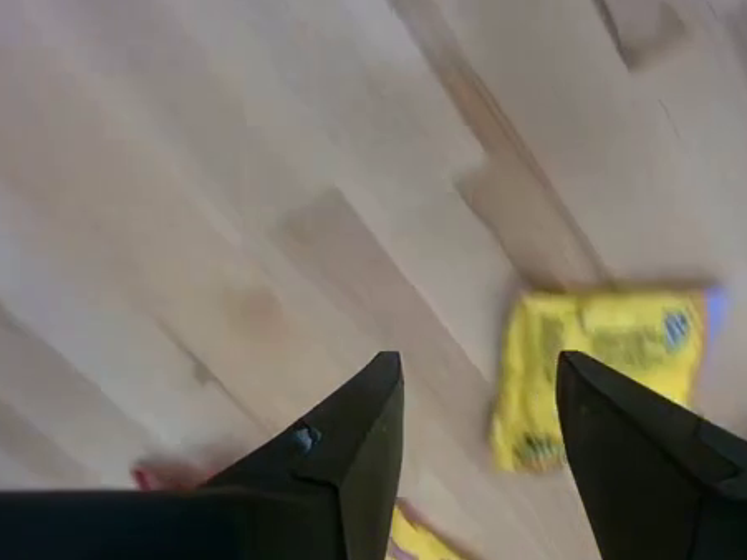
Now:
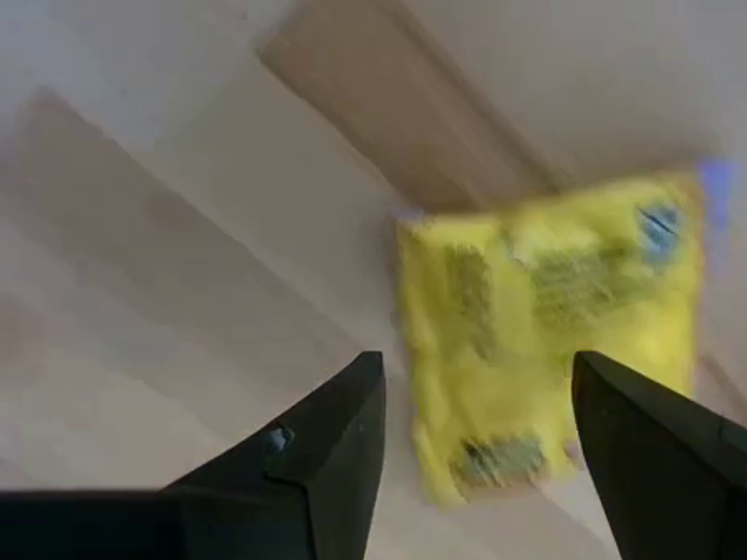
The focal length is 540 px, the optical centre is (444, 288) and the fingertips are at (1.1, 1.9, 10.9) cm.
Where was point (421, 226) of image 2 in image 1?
[529, 298]
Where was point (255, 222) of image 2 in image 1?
[429, 278]
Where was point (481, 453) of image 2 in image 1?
[535, 443]
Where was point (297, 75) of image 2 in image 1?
[474, 199]
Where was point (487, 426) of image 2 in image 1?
[543, 426]
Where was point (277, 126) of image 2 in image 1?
[456, 225]
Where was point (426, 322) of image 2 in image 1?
[518, 354]
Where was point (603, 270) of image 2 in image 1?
[635, 345]
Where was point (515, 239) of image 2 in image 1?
[584, 315]
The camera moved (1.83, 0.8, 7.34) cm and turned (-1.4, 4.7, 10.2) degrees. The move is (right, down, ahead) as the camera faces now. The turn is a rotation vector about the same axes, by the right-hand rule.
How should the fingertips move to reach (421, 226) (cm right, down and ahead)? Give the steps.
Match in image 1: (529, 298)
Lens distortion: small
Corrected for the turn = (529, 298) rotated by (1.4, -4.7, -10.2) degrees = (484, 274)
Parallax in x = 484 − 421 = 63 px
Pixels from centre = 484 − 444 = 40 px
Depth = (focal length × move right − pixels from centre × move ahead) / parallax = (540 × 1.83 − 40 × 7.34) / 63 = (988.2 − 293.6) / 63 = 694.6 / 63 = 11.0 cm
Right of the camera = (x − centre x) × depth / focal length = (421 − 444) × 11.0 / 540 = -0.5 cm
Down from the camera = (y − centre y) × depth / focal length = (226 − 288) × 11.0 / 540 = -1.3 cm
Offset = (right, down, depth) − fingertips = (-0.5, -1.3, 11.0) − (1.1, 1.9, 10.9) = (-1.6, -3.2, 0.1) cm
Would closing now pinch that exact spot? no
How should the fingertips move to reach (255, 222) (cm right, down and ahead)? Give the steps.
Match in image 1: (429, 278)
Lens distortion: small
Corrected for the turn = (429, 278) rotated by (1.4, -4.7, -10.2) degrees = (382, 272)
Parallax in x = 382 − 255 = 127 px
Pixels from centre = 382 − 444 = -62 px
Depth = (focal length × move right − pixels from centre × move ahead) / parallax = (540 × 1.83 − (-62) × 7.34) / 127 = (988.2 − (-455.08)) / 127 = 1443.28 / 127 = 11.4 cm
Right of the camera = (x − centre x) × depth / focal length = (255 − 444) × 11.4 / 540 = -4.0 cm
Down from the camera = (y − centre y) × depth / focal length = (222 − 288) × 11.4 / 540 = -1.4 cm
Offset = (right, down, depth) − fingertips = (-4.0, -1.4, 11.4) − (1.1, 1.9, 10.9) = (-5.1, -3.3, 0.5) cm
Would closing now pinch that exact spot? no
